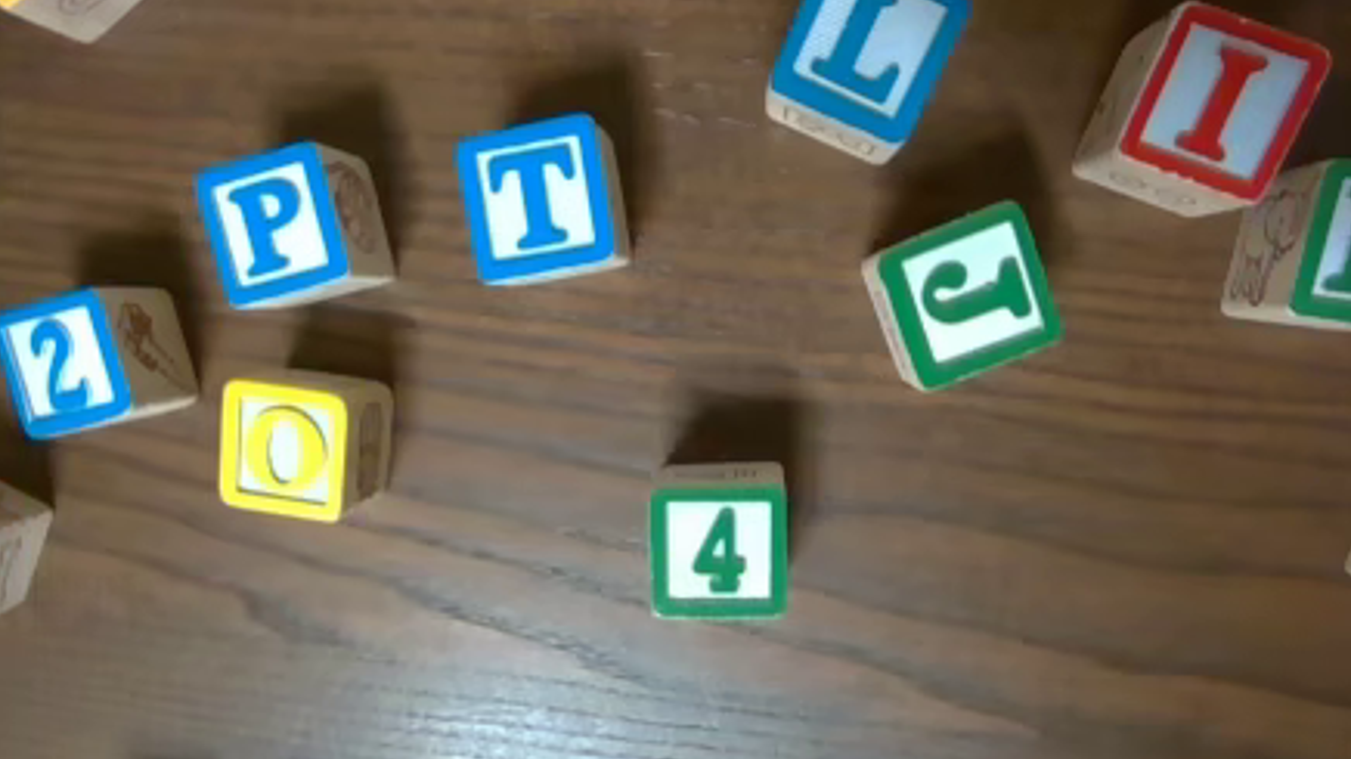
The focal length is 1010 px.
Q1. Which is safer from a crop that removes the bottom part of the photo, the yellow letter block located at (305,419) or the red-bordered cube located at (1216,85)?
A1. The red-bordered cube.

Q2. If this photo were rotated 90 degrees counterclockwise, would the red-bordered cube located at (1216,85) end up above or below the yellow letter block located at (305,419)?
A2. Above.

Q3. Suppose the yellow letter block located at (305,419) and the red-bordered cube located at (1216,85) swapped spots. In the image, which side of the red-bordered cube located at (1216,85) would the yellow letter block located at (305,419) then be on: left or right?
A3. Right.

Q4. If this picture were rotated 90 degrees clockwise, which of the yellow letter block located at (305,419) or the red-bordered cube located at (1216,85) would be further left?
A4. The yellow letter block.

